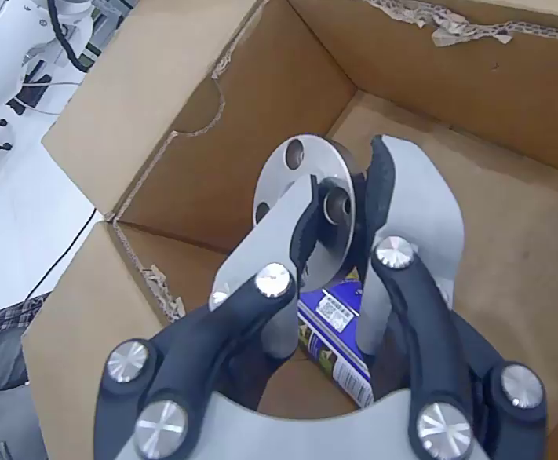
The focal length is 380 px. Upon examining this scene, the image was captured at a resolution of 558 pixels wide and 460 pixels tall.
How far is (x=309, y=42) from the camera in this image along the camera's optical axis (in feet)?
0.97

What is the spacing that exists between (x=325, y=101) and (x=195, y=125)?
0.13 meters

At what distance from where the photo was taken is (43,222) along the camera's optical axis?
200.3 cm

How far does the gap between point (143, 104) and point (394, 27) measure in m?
0.20

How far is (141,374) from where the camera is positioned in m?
0.08

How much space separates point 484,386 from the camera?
7.2 centimetres

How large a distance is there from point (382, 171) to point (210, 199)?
24.3 cm

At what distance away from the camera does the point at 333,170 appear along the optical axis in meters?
0.12

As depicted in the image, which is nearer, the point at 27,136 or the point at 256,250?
the point at 256,250

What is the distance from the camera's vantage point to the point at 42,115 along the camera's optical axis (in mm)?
2493

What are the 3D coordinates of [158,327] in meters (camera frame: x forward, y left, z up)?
(0.228, 0.068, -0.055)

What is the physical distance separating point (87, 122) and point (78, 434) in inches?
9.20

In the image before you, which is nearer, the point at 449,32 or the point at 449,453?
the point at 449,453

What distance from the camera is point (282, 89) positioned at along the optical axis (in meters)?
0.31

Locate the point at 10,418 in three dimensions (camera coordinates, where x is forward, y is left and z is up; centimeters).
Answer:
(73.7, 47.8, -33.4)

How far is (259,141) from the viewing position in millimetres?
326

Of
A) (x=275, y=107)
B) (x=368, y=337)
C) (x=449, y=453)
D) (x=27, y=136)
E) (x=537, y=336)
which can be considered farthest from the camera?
(x=27, y=136)
